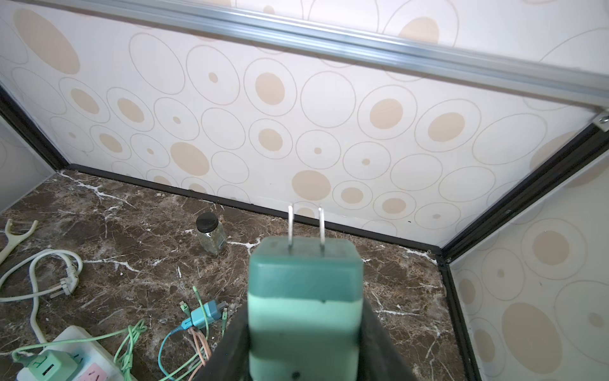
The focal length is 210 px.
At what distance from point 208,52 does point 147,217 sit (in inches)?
16.68

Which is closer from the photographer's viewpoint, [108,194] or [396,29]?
[396,29]

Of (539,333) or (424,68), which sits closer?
(424,68)

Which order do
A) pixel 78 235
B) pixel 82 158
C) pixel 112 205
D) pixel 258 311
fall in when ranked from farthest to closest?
pixel 82 158, pixel 112 205, pixel 78 235, pixel 258 311

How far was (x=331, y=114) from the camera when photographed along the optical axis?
42.1cm

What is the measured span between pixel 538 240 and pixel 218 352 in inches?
23.33

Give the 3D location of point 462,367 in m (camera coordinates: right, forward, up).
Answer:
(0.318, 0.429, -0.338)

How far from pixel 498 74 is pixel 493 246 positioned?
0.386 m

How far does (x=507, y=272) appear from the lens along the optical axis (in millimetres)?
457

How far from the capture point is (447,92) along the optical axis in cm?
35.4

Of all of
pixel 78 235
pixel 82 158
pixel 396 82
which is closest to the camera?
pixel 396 82

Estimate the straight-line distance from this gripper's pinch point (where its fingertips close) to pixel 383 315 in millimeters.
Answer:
470

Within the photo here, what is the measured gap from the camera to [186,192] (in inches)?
25.00

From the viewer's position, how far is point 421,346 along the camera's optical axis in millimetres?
444

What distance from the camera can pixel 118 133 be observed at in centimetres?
55.4

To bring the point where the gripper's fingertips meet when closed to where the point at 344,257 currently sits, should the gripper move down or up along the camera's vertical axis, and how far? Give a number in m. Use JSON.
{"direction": "up", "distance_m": 0.027}

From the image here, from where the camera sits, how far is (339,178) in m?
0.531

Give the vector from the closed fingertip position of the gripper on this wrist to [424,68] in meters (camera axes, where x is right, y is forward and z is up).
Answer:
(0.175, 0.215, 0.213)

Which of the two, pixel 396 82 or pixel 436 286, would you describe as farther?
pixel 436 286

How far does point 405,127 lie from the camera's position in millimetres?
409

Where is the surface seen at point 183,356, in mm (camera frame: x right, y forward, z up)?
(-224, 393, -289)

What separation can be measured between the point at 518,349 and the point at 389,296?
0.771ft

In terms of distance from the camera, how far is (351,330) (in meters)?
0.075

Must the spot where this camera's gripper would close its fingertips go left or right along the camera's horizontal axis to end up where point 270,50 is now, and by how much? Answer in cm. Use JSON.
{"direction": "left", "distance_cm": 5.6}

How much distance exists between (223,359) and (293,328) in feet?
0.076

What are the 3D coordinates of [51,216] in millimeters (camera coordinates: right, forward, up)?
(-628, 530, -66)

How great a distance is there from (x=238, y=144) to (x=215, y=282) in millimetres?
302
